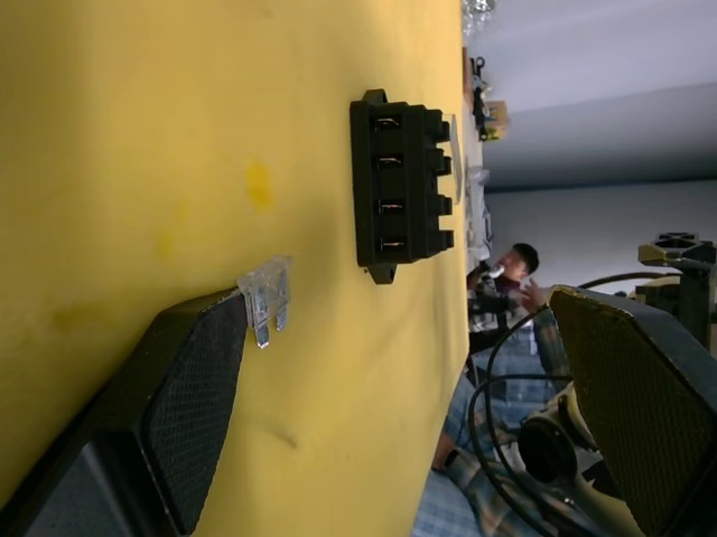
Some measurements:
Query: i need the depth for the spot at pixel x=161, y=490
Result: 6.0 centimeters
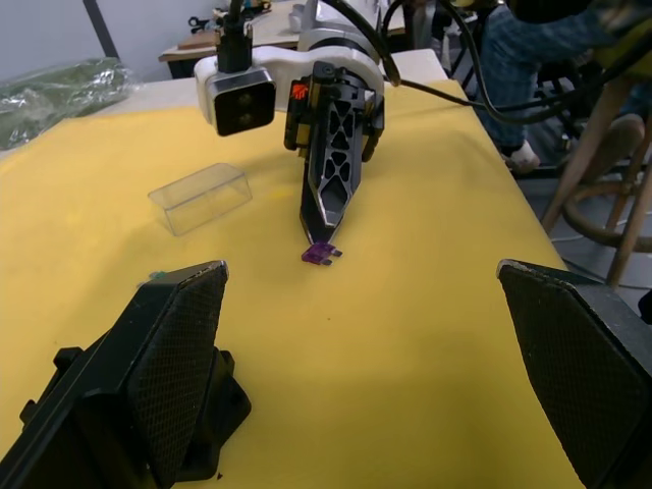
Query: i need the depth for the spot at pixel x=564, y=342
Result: 7.4 centimeters
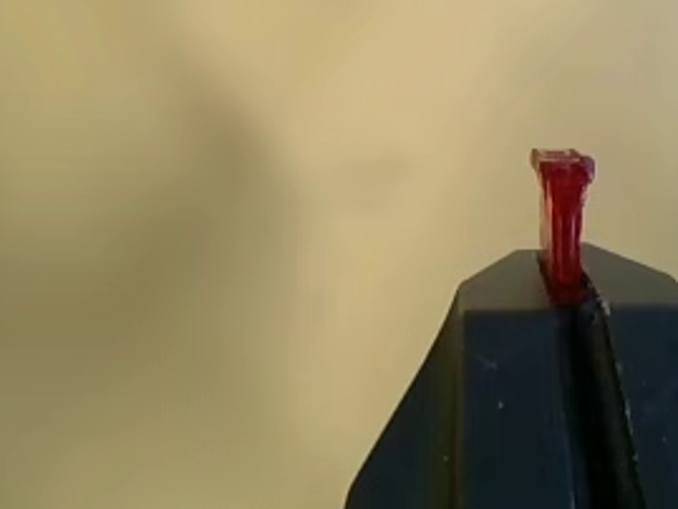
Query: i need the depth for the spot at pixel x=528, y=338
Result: 7.3 centimeters
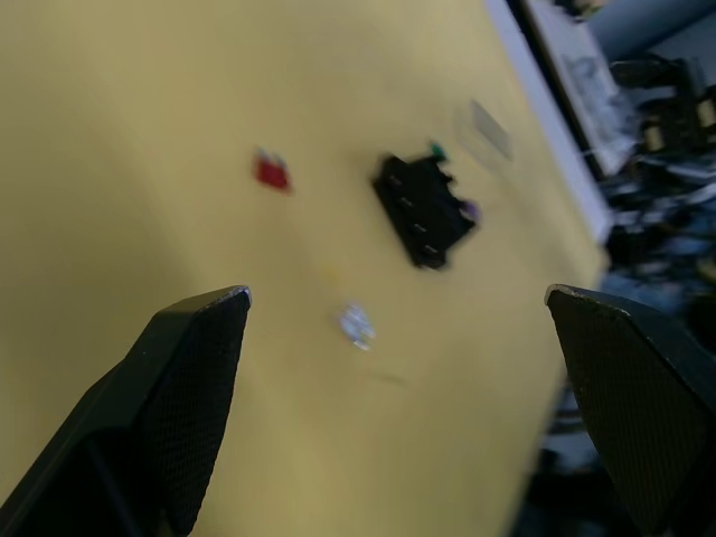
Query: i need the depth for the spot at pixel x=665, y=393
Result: 6.3 centimeters
